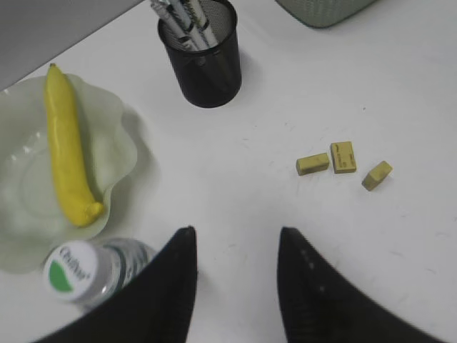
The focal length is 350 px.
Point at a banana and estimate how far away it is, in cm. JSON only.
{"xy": [78, 204], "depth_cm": 34.5}
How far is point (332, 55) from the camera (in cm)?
44.2
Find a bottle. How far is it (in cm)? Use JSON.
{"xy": [84, 271], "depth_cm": 19.0}
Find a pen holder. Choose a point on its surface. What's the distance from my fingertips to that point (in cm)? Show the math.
Where the fingertips would meet: pixel (236, 262), depth ≈ 12.0 cm
Pen holder: pixel (208, 74), depth ≈ 37.7 cm
Forward = object depth − fingertip depth = 37.7 − 12.0 = 25.7 cm
Right of the fingertips ≈ -2.4 cm
Down from the fingertips ≈ -12.5 cm
Straight-line distance = √(forward² + right² + down²) = √(25.7² + (-2.4)² + (-12.5)²) = 28.7 cm
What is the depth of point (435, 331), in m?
0.309
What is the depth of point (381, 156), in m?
0.380
